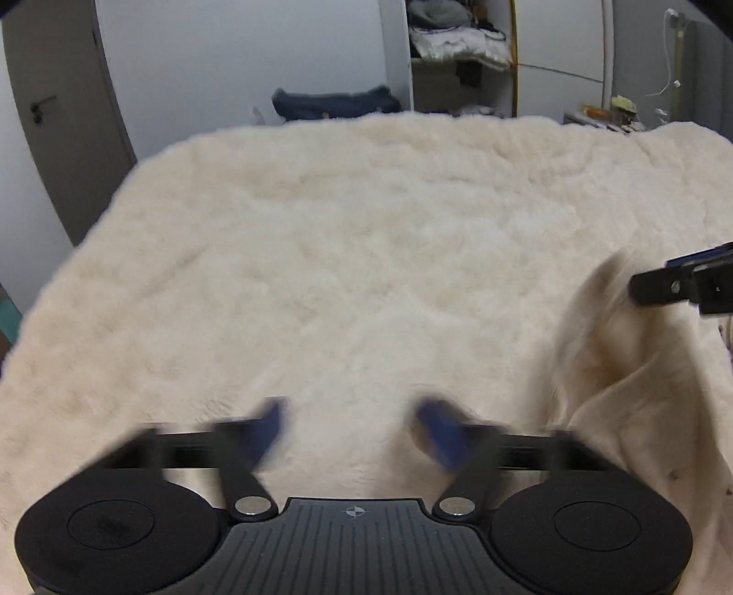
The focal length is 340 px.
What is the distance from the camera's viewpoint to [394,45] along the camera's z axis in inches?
50.00

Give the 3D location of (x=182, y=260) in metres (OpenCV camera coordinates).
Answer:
(-0.216, -0.080, 0.379)

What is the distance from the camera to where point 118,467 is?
7.0cm

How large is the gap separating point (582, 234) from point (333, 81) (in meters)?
1.745

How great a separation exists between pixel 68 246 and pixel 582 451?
2025 millimetres

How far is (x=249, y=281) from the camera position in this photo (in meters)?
0.334

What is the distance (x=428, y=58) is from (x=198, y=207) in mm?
1434

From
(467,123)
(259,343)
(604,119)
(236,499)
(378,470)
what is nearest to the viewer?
(236,499)

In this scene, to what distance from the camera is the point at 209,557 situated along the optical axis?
0.147ft

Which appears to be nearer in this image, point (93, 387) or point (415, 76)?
point (93, 387)

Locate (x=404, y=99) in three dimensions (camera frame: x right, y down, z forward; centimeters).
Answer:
(23.6, -111.3, 140.1)

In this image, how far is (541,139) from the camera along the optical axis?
598 millimetres

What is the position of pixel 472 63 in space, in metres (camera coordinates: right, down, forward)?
(0.577, -1.308, 1.258)

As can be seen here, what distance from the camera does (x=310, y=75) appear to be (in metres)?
1.504

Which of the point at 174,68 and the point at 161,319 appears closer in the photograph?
the point at 161,319

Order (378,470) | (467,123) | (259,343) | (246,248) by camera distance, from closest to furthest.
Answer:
(378,470) → (259,343) → (246,248) → (467,123)

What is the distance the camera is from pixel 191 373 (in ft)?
0.843

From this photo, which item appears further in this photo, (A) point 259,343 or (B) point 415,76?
(B) point 415,76

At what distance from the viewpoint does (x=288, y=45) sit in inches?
54.32

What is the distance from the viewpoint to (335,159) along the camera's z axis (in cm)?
53.9

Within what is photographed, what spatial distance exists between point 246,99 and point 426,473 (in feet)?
6.908

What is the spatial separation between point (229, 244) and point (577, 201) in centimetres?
50.9

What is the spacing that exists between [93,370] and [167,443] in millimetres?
277
